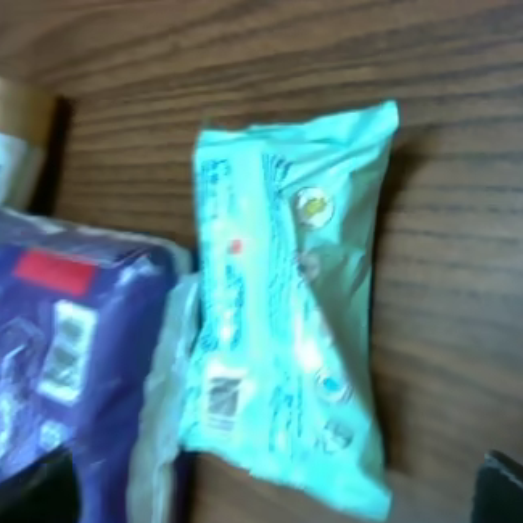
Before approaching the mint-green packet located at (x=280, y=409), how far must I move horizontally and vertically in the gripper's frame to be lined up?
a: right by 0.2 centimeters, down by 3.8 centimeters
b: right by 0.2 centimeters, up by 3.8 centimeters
a
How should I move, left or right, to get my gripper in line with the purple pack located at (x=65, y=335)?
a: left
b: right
a
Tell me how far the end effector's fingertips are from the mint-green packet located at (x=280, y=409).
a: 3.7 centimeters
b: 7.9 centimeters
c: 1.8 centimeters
b
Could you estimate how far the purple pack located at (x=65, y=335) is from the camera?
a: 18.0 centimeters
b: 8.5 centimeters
a
